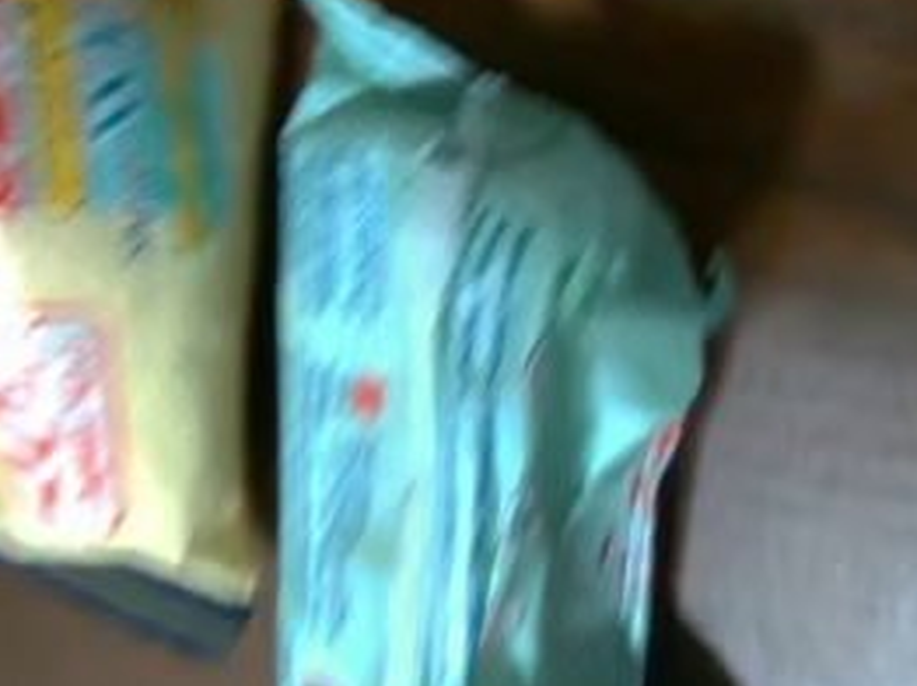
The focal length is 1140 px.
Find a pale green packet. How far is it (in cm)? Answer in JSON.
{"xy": [498, 316], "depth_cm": 12.7}
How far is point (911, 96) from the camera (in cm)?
12.6
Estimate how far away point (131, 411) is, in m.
0.158
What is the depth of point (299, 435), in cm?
14.7
